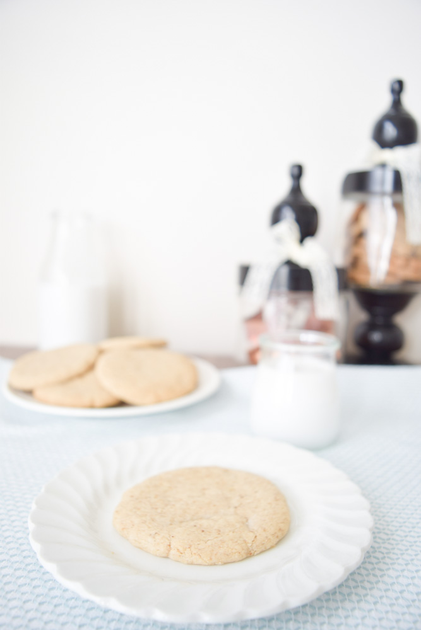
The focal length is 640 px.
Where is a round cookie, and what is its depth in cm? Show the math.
Position in the image: (202, 515)
Opposite edges: (114, 515), (288, 514)
Span in pixels = √((288 - 114)² + (515 - 514)²) = 174 px
Real span ≈ 9.4 cm
Depth = focal length · real span / span in pixels = 640 · 9.4 / 174 = 34.6 cm
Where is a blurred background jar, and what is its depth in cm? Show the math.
Position in the image: (293, 281)
Opposite edges: (255, 363), (300, 164)
Span in pixels = √((300 - 255)² + (363 - 164)²) = 204 px
Real span ≈ 18.9 cm
Depth = focal length · real span / span in pixels = 640 · 18.9 / 204 = 59.3 cm
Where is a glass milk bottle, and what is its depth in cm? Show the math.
Position in the image: (72, 284)
Opposite edges: (69, 344), (76, 212)
Span in pixels = √((76 - 69)² + (344 - 212)²) = 132 px
Real span ≈ 14.1 cm
Depth = focal length · real span / span in pixels = 640 · 14.1 / 132 = 68.4 cm
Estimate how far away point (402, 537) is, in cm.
35.0
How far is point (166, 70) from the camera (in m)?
0.70
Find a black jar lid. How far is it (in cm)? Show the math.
Position in the image: (294, 278)
Opposite edges: (238, 274), (346, 280)
Span in pixels = √((346 - 238)² + (280 - 274)²) = 108 px
Real span ≈ 9.4 cm
Depth = focal length · real span / span in pixels = 640 · 9.4 / 108 = 55.7 cm
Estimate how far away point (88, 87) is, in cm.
72.1
